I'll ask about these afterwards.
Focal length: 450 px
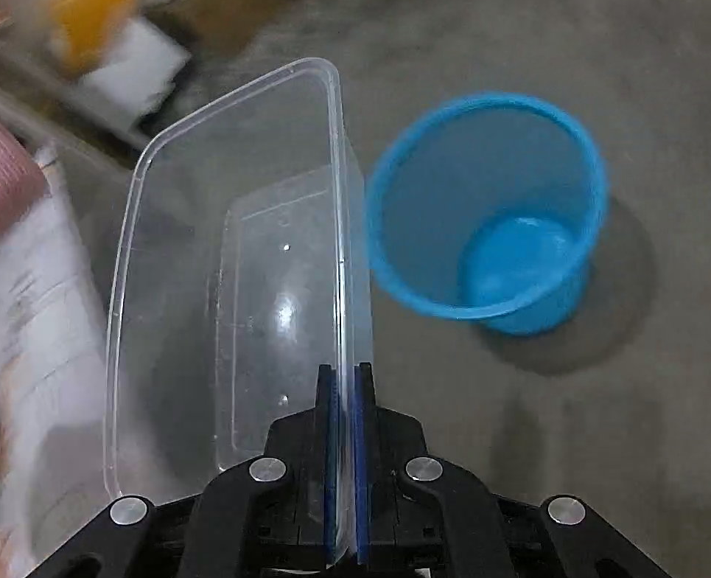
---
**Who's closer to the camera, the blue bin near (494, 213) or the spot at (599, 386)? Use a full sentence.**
Looking at the blue bin near (494, 213) and the spot at (599, 386), the camera sits closer to the spot at (599, 386).

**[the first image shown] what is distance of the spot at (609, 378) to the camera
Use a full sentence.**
Measured from the camera, the spot at (609, 378) is 491 mm away.

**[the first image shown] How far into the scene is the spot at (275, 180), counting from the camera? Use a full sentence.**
Seen from the camera, the spot at (275, 180) lies at a depth of 218 mm.

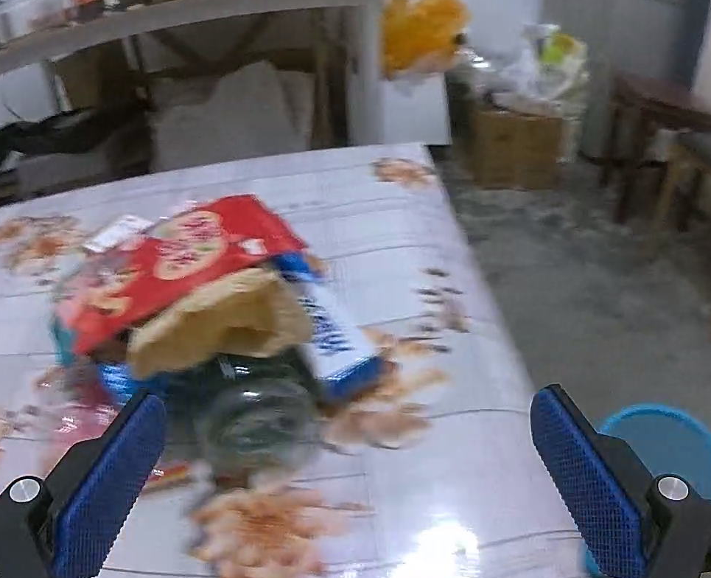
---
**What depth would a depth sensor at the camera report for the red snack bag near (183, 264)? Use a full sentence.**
The camera is separated from the red snack bag near (183, 264) by 322 mm.

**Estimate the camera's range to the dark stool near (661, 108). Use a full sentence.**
Measured from the camera, the dark stool near (661, 108) is 1063 mm away.

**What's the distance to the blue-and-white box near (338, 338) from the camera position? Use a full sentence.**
Seen from the camera, the blue-and-white box near (338, 338) lies at a depth of 325 mm.

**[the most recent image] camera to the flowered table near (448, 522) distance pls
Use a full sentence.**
The image puts the flowered table near (448, 522) at a depth of 250 mm.

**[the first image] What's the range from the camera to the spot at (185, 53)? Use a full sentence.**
The spot at (185, 53) is at a depth of 1447 mm.

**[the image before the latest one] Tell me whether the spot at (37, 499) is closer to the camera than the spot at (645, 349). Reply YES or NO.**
YES

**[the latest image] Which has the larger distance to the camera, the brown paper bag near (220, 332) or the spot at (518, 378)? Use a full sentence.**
Of the brown paper bag near (220, 332) and the spot at (518, 378), the one with the larger depth is the spot at (518, 378).

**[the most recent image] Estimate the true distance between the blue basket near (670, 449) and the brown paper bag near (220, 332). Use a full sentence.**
The estimated distance from the brown paper bag near (220, 332) to the blue basket near (670, 449) is 715 mm.

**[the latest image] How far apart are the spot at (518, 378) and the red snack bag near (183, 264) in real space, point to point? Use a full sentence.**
A straight line from the spot at (518, 378) to the red snack bag near (183, 264) would be 286 mm long.

